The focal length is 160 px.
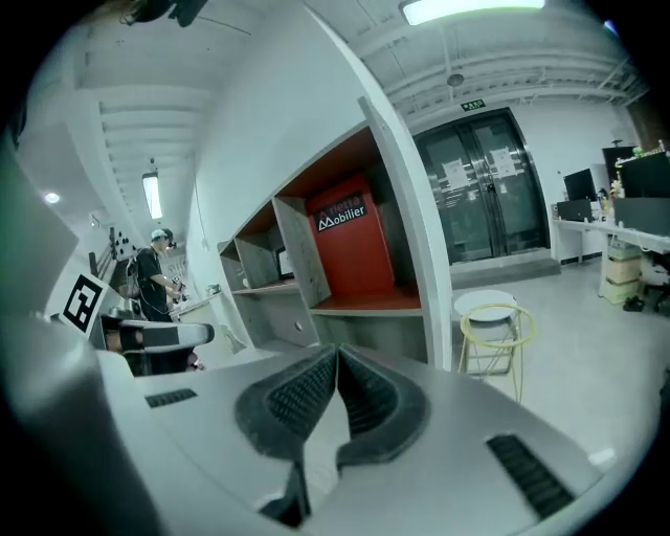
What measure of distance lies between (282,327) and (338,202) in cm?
70.4

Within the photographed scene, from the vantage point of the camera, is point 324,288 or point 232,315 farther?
point 232,315

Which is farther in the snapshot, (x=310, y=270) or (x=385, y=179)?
(x=310, y=270)

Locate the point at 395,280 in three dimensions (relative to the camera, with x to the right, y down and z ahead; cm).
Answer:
(12.5, 2.7, 33.6)

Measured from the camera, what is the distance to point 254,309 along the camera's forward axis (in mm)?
829

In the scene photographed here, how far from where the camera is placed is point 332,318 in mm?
416

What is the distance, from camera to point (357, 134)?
0.187 metres

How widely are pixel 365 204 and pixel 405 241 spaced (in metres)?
0.111

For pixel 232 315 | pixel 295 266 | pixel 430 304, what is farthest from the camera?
pixel 232 315

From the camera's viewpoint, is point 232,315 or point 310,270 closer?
point 310,270

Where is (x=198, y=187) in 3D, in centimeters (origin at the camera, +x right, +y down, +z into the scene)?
(-154.7, -88.7, 130.1)

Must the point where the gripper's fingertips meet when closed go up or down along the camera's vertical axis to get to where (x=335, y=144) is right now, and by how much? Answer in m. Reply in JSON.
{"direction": "up", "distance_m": 0.242}

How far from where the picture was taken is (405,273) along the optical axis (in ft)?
1.077

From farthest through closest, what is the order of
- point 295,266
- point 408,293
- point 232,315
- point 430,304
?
point 232,315
point 295,266
point 408,293
point 430,304

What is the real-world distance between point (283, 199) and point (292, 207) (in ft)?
0.101

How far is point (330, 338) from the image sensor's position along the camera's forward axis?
39.9 cm

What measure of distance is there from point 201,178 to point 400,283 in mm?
1948

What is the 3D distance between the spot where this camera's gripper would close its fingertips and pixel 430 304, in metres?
0.171

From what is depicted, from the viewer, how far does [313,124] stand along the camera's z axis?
0.371 m

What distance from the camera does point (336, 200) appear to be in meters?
0.343

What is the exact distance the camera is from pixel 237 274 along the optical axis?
0.779 metres

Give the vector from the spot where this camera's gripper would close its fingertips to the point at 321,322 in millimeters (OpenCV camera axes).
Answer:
(-34, 86, 280)

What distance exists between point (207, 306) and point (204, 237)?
822mm

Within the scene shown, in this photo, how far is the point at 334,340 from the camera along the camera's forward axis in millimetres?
411

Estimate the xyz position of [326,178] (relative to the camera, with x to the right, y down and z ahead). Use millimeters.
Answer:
(-25, -187, 305)

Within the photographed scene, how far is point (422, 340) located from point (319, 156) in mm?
460

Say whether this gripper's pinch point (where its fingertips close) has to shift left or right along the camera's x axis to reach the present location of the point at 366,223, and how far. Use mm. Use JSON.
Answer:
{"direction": "right", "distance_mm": 67}
